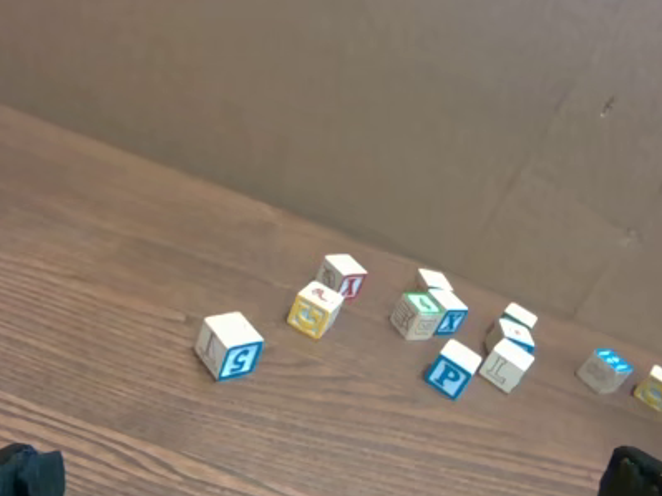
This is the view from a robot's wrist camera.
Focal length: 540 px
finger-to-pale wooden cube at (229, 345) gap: 250 millimetres
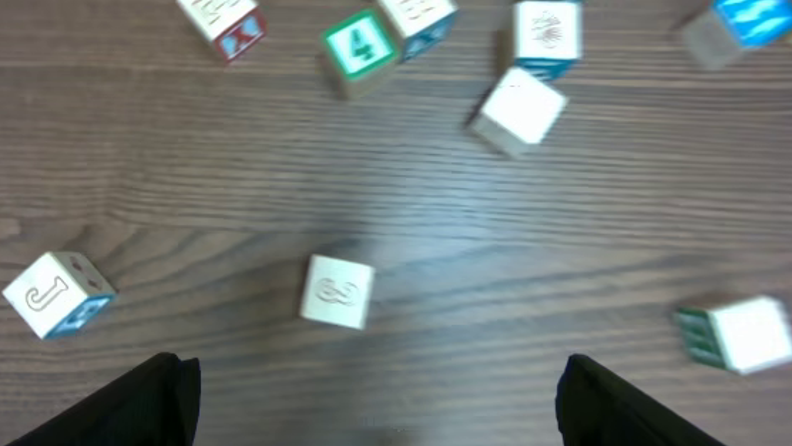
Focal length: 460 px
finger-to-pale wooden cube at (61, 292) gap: 190 millimetres
